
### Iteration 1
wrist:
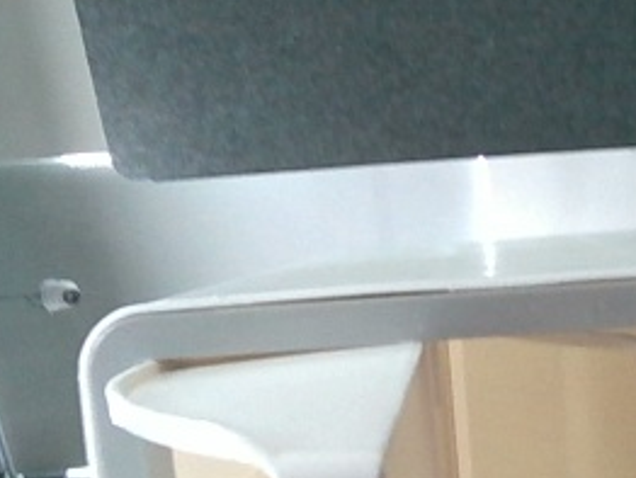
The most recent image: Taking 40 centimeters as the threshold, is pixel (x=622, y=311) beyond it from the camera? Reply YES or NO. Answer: NO
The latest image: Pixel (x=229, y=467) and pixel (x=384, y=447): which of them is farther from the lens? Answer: Checking pixel (x=229, y=467) against pixel (x=384, y=447), the farther from the camera turns out to be pixel (x=229, y=467).

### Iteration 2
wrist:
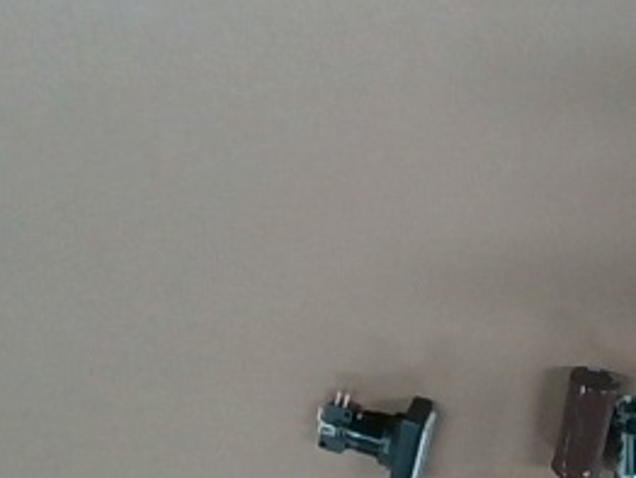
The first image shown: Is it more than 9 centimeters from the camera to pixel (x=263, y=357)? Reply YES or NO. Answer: YES
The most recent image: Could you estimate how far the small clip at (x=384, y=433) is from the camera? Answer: Looking through the camera, the small clip at (x=384, y=433) is about 53 centimeters away.
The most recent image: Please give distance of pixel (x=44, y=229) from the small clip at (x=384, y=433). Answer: The estimated distance from the small clip at (x=384, y=433) to pixel (x=44, y=229) is 22 centimeters.
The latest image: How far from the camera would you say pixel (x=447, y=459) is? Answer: The scene depth at pixel (x=447, y=459) is 55 centimeters.
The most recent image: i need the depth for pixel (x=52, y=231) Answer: The camera is separated from pixel (x=52, y=231) by 54 centimeters.
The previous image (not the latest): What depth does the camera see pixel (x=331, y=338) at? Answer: The camera sees pixel (x=331, y=338) at a depth of 21 centimeters.
